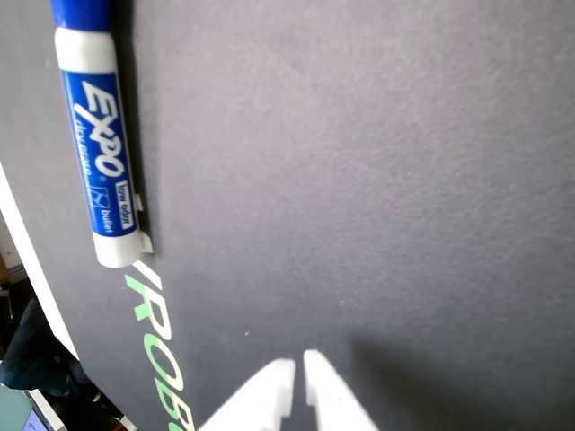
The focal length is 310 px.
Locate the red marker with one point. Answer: I can't find the red marker in this picture.
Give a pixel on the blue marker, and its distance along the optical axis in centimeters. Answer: column 100, row 149, 11 cm
